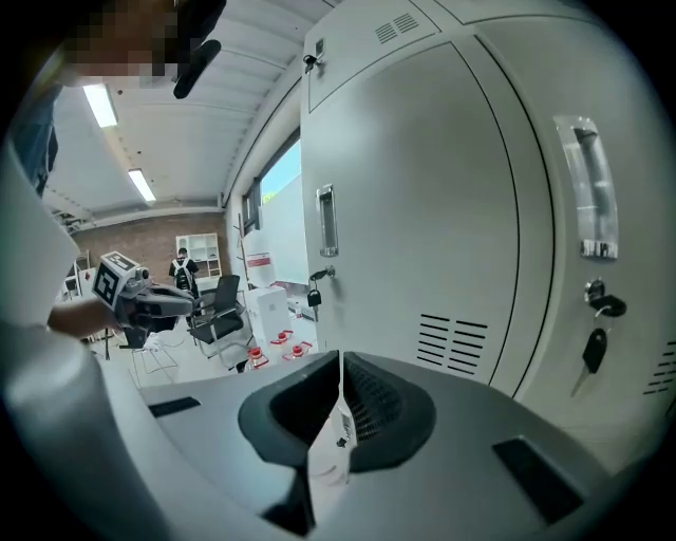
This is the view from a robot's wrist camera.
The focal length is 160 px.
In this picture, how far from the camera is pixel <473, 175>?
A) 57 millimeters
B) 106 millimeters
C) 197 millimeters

B) 106 millimeters

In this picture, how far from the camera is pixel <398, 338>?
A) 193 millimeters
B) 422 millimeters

A) 193 millimeters

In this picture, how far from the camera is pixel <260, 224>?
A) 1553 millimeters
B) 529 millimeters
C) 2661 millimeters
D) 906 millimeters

C) 2661 millimeters

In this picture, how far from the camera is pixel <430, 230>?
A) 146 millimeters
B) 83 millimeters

A) 146 millimeters

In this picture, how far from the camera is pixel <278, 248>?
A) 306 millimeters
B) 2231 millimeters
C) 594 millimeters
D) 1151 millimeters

B) 2231 millimeters

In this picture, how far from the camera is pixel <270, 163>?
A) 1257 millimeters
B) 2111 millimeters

B) 2111 millimeters

